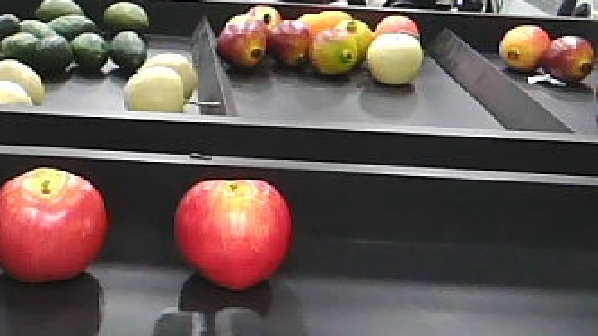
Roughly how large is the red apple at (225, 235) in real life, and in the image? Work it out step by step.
Actual span ≈ 9.4 cm
Edges: (176, 235), (290, 235)
Apparent span = 290 − 176 = 114 px
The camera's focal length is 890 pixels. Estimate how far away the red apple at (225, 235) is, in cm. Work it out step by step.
Depth = focal length × actual span ÷ apparent span = 890 × 9.4 ÷ 114 = 73.4 cm
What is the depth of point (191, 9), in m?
1.61
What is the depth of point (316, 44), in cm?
139.6
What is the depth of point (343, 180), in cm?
83.4
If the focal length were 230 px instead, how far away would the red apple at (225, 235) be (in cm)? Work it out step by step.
Depth = focal length × actual span ÷ apparent span = 230 × 9.4 ÷ 114 = 19.0 cm
